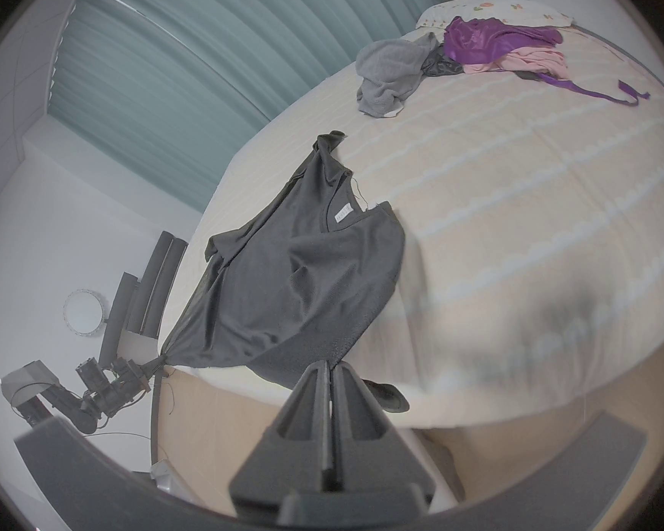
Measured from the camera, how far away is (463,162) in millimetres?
206

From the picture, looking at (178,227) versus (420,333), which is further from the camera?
(178,227)

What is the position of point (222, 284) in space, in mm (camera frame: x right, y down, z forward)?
(-270, 48, 442)

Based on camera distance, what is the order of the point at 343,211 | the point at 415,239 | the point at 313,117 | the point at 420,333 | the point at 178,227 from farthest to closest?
the point at 178,227 → the point at 313,117 → the point at 343,211 → the point at 415,239 → the point at 420,333

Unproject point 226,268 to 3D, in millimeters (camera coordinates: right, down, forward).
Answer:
(-268, 8, 461)

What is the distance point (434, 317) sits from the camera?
0.169 metres

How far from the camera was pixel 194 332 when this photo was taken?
405mm

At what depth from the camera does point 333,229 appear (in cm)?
28.7

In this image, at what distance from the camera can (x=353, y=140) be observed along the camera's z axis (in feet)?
1.205

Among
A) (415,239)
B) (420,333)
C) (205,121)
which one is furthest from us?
(205,121)

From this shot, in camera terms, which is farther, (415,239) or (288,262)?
(288,262)

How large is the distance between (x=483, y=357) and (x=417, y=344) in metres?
0.060

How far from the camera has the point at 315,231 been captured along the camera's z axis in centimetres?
30.7

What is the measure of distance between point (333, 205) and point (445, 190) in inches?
6.70

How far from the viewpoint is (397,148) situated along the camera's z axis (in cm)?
28.3

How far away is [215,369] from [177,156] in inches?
87.32

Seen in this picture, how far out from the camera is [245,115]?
1.277 meters

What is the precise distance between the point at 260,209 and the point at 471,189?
46.3cm

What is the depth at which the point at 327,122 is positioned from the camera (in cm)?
49.5

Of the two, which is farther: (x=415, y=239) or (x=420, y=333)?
(x=415, y=239)

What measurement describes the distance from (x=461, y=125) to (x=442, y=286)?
25.3cm

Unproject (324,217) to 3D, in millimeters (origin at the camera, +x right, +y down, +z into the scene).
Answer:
(-11, -76, 310)

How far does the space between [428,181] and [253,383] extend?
38.3 centimetres
